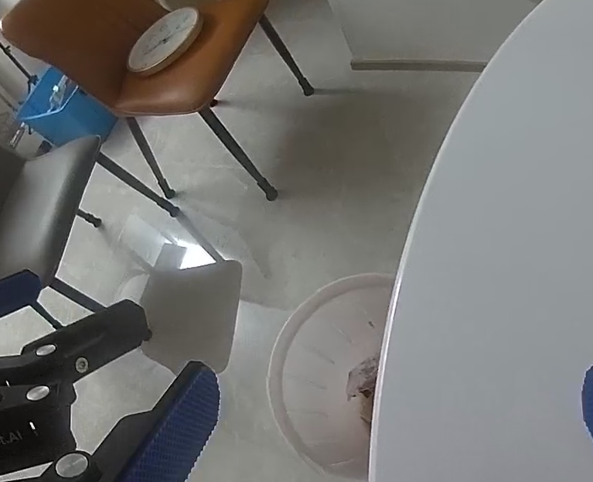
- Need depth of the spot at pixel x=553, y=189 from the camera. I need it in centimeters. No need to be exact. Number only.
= 30
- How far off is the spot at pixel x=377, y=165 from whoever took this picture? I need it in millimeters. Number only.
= 1344
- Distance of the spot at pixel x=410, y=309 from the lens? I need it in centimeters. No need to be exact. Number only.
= 31
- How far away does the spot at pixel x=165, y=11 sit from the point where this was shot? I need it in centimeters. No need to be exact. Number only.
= 139
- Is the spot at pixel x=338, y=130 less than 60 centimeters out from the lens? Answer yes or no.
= no
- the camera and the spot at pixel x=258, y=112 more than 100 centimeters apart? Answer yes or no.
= yes
